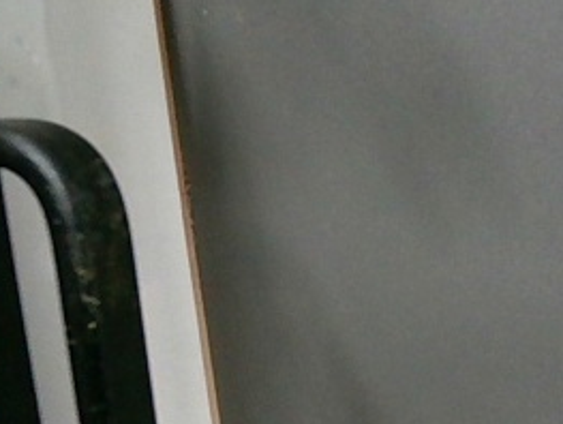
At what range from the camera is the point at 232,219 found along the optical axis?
0.995ft

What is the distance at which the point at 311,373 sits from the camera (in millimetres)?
300

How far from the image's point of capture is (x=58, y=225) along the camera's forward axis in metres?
0.134

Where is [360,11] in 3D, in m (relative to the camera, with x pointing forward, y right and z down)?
(0.274, 0.026, -0.066)

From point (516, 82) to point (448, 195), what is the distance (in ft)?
0.141

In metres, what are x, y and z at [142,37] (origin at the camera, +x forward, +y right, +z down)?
(0.284, -0.044, -0.057)

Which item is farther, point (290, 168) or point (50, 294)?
point (290, 168)

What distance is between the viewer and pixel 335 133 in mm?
284

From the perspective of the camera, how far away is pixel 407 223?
0.277 m

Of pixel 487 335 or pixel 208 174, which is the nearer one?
pixel 487 335

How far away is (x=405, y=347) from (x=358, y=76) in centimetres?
9.4

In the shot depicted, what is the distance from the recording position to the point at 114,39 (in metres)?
0.269

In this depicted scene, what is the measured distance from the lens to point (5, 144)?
0.139m

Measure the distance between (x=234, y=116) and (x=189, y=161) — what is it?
24 mm

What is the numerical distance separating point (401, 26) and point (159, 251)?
10.8cm

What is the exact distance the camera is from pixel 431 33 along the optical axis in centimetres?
26.6

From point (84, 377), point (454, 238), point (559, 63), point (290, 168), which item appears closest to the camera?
point (84, 377)
